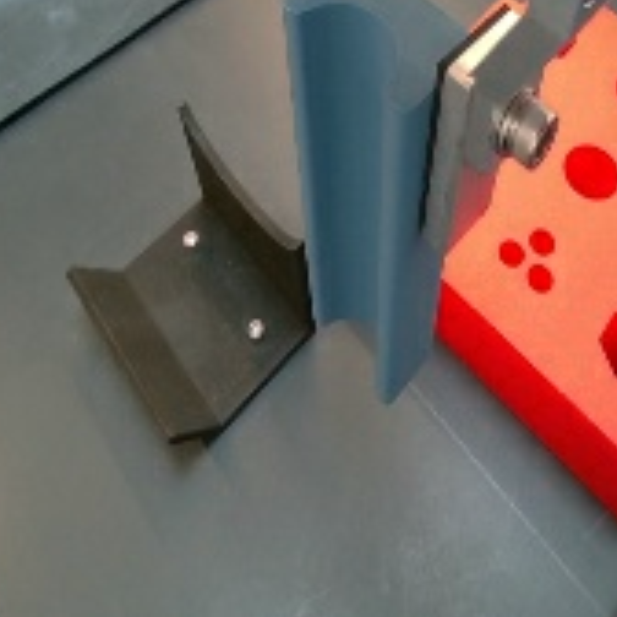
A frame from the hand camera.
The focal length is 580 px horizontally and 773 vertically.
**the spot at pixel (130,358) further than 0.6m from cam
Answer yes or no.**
No

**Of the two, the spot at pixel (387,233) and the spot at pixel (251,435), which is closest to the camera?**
The spot at pixel (387,233).

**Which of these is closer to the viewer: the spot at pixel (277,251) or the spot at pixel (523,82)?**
The spot at pixel (523,82) is in front.

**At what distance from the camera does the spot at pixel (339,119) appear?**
0.152m from the camera.

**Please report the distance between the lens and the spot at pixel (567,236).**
Around 0.334m.

